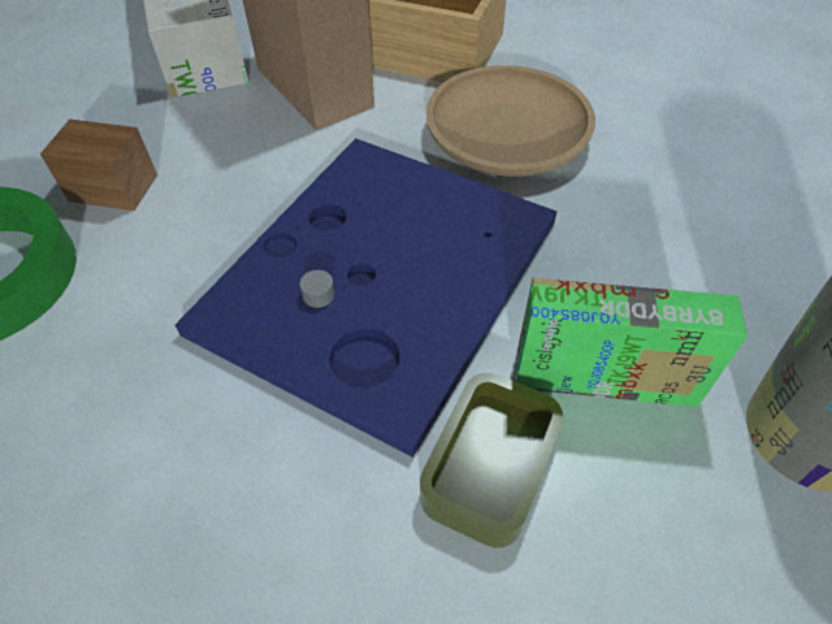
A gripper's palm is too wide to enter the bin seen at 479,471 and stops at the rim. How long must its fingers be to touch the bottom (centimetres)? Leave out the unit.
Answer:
1.3
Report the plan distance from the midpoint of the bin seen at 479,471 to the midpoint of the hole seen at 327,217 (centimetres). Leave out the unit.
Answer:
17.6
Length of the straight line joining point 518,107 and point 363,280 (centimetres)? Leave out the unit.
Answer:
19.3
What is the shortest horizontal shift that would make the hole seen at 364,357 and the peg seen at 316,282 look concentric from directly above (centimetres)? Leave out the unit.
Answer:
4.9
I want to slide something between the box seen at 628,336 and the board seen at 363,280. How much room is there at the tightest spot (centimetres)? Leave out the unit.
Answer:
1.8
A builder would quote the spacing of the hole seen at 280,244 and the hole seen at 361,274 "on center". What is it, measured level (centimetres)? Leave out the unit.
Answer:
5.3
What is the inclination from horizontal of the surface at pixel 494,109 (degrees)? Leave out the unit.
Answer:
1
